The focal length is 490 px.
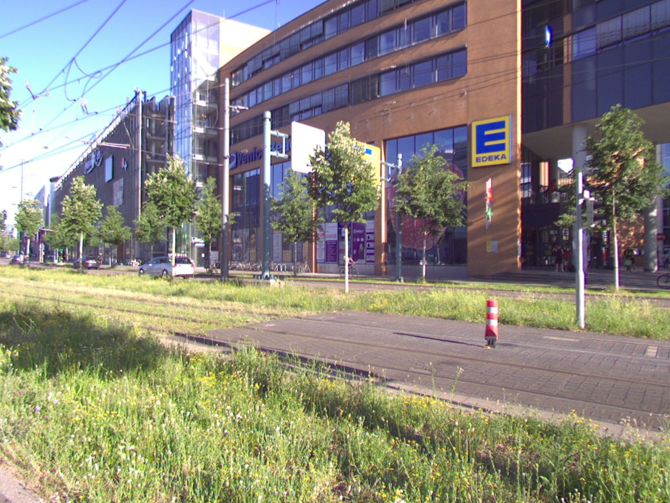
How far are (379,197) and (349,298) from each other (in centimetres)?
402

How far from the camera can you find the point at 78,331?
9292 mm

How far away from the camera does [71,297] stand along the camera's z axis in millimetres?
18713

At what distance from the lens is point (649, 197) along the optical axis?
24.0 m

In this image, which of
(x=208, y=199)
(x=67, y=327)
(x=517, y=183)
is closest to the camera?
(x=67, y=327)

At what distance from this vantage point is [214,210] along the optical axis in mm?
41704

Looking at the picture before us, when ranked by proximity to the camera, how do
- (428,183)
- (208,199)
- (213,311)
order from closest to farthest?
(213,311)
(428,183)
(208,199)

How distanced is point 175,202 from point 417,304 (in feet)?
47.5

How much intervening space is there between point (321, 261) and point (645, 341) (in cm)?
3439

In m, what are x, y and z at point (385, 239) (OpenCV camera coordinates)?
(3.85, -0.91, 39.09)

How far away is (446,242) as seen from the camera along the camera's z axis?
3979 centimetres

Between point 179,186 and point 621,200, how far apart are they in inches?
844

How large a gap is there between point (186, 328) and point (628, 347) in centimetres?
870

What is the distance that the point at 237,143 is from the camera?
5367 cm

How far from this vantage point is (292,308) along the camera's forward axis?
51.2ft

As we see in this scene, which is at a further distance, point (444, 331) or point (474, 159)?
point (474, 159)

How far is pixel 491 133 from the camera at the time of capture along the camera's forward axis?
3338cm

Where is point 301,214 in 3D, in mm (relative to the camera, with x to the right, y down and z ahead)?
(-2396, -2499, 34454)

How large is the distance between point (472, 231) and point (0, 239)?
44.4m

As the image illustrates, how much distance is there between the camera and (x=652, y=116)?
31.9m

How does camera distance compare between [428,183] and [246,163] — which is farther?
[246,163]

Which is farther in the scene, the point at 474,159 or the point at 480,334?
the point at 474,159

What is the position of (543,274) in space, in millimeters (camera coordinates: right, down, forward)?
(12748, 1369, 31761)
